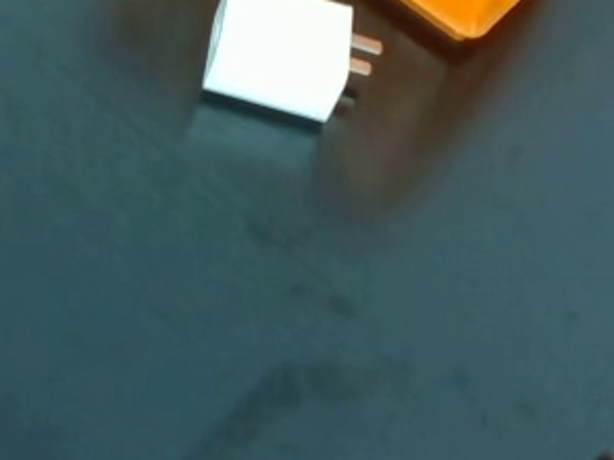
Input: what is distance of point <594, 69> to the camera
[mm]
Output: about 594 millimeters
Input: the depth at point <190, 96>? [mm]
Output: about 497 millimeters
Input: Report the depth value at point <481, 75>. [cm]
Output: about 56.6 centimeters
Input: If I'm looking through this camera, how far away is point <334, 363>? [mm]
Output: about 446 millimeters
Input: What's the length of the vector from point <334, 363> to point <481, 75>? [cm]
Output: about 17.9 centimeters
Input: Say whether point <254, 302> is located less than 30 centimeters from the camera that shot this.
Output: no
